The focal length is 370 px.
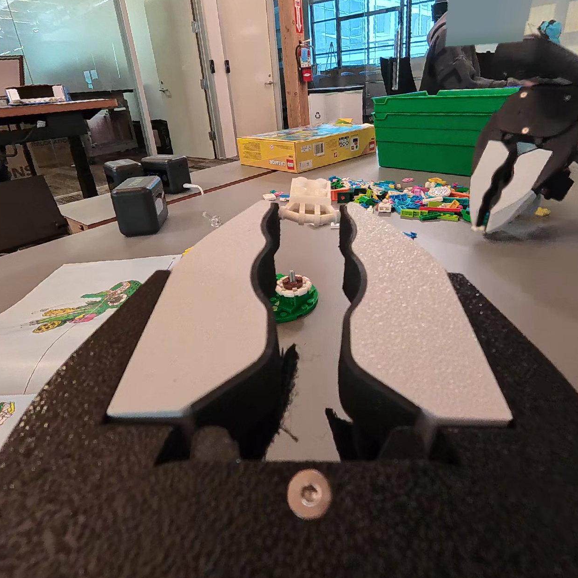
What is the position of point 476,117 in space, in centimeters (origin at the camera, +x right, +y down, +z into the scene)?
(29.0, -26.8, 53.0)

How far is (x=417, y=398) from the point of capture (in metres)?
0.068

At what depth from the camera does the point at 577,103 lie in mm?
308

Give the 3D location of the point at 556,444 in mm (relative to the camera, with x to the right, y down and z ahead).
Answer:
(42, 24, 61)

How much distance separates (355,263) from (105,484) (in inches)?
2.63

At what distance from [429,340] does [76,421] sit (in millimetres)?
65

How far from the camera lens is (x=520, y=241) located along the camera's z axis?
1.196ft

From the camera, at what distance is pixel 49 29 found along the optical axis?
3.095 metres

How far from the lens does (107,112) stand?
3.810 meters

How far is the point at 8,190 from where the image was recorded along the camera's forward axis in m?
0.535

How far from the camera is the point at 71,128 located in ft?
5.058

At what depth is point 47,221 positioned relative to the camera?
55.9cm

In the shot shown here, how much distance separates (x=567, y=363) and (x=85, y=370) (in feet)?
0.823

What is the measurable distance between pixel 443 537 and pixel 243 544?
0.080 feet

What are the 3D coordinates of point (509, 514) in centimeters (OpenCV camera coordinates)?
(2.8, 2.8, 5.1)

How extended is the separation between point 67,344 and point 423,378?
266 millimetres

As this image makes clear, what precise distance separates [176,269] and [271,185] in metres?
0.575

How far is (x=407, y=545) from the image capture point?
5.0 centimetres
